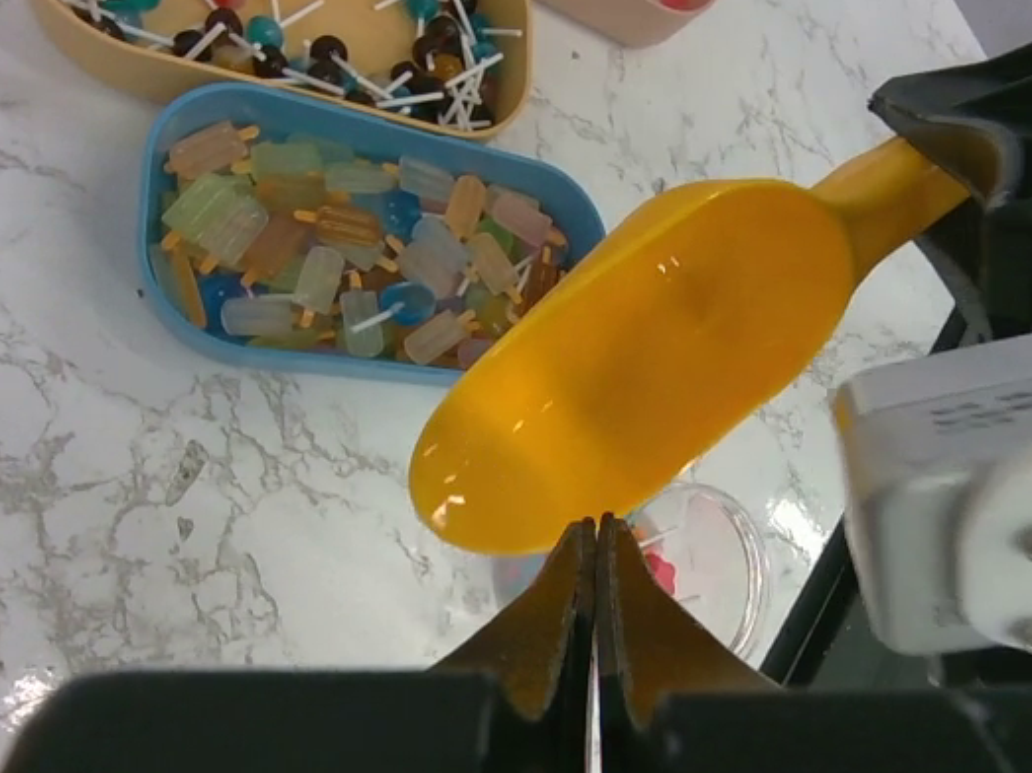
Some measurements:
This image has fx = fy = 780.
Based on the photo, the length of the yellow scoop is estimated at 14.9 cm.
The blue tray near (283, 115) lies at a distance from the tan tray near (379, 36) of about 7.1 cm.
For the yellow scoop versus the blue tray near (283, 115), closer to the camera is the yellow scoop.
